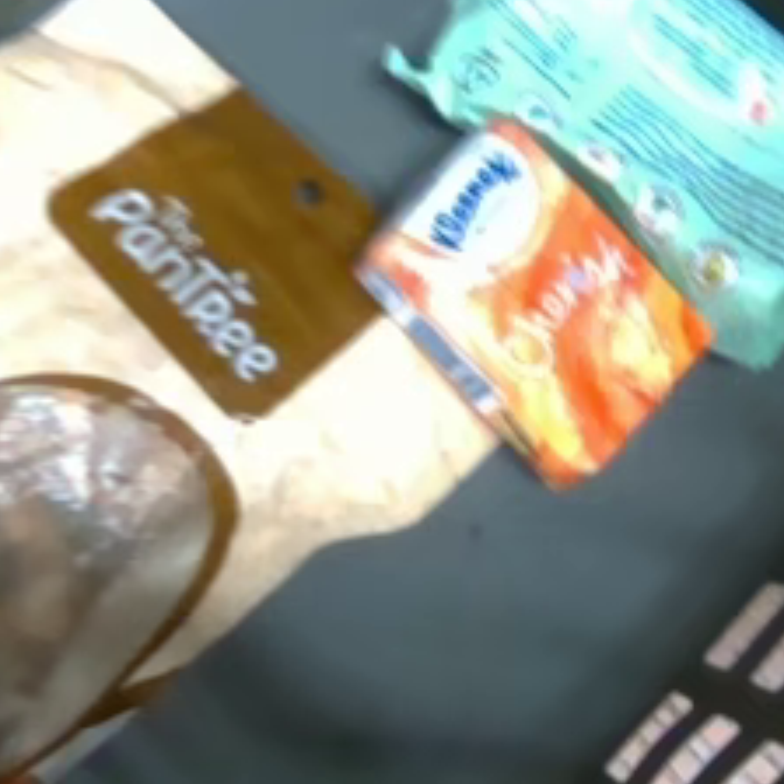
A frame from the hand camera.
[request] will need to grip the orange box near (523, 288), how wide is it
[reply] 5.3 centimetres
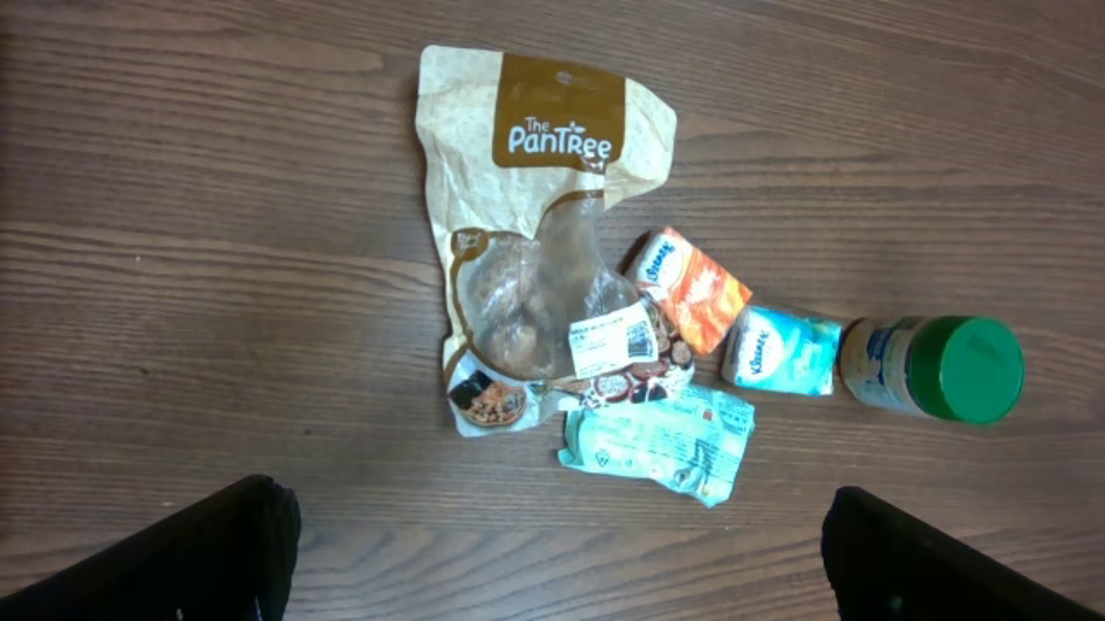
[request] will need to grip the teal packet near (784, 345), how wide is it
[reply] 5.1 centimetres
